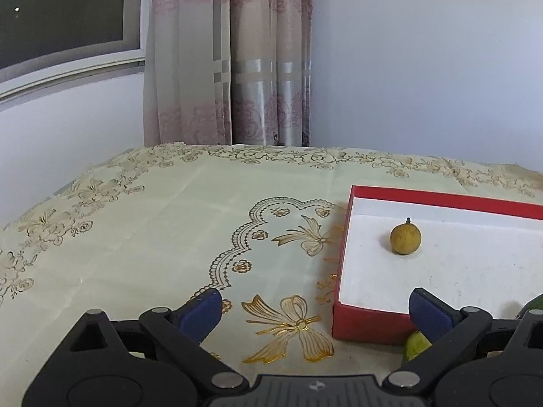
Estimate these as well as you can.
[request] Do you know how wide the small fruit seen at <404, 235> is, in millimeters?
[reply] 31
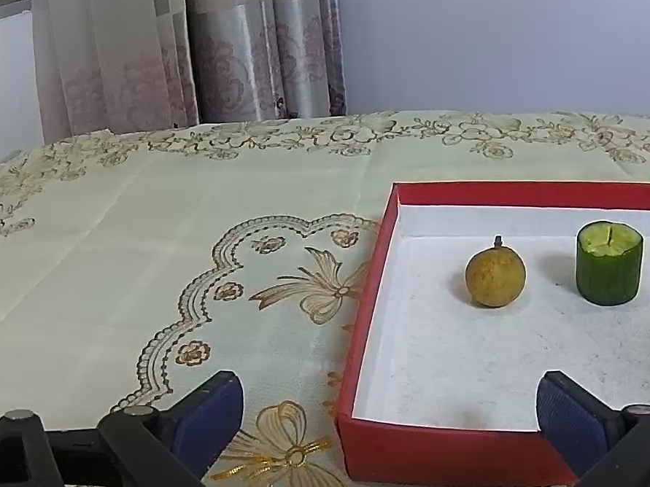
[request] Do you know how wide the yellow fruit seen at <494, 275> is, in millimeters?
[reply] 30
